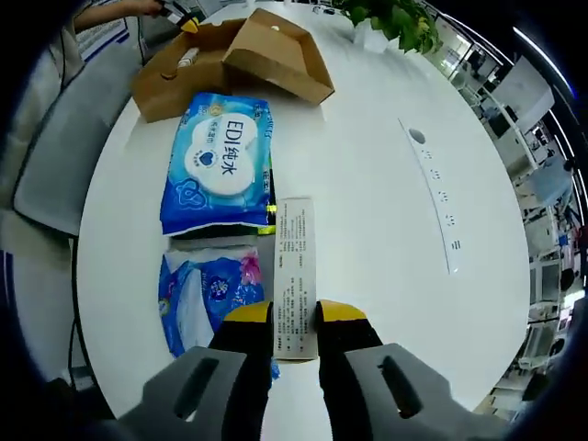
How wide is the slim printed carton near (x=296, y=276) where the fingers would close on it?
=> Probably around 2.6 centimetres.
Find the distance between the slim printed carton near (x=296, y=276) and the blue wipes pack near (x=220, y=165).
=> The distance is about 12.5 centimetres.
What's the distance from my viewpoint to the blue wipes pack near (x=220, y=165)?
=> It's about 17.3 centimetres away.
